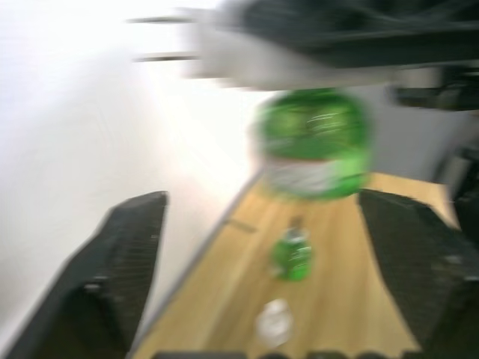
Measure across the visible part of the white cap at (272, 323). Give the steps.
Physical span ~ 3.3 cm
Edge pixels: (256, 323), (292, 323)
Apparent span = 292 - 256 = 36 px
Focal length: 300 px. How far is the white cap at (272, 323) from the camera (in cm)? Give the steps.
Depth = focal length * physical span / apparent span = 300 * 3.3 / 36 = 27.5 cm
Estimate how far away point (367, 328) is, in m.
0.26
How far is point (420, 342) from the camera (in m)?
0.07
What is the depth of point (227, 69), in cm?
8.4
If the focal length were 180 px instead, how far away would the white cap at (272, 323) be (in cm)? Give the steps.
Depth = focal length * physical span / apparent span = 180 * 3.3 / 36 = 16.5 cm
